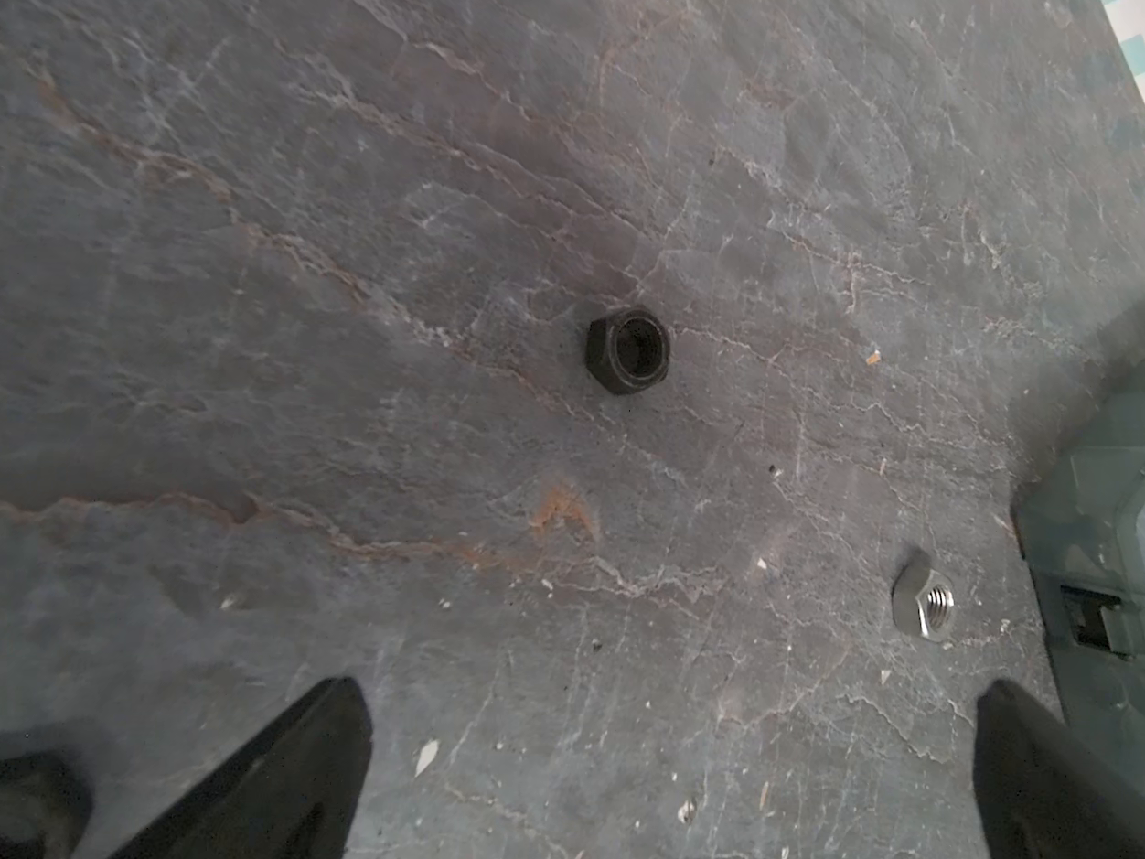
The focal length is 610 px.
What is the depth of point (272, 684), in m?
0.12
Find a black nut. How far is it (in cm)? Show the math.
Location: (629, 350)
Edge pixels: (584, 356), (671, 346)
Apparent size = √((671 − 584)² + (356 − 346)²) = 88 px
Physical size ≈ 2.4 cm
Depth = focal length × physical size ÷ apparent size = 610 × 2.4 ÷ 88 = 16.6 cm
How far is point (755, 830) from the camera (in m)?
0.19
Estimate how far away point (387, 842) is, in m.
0.13
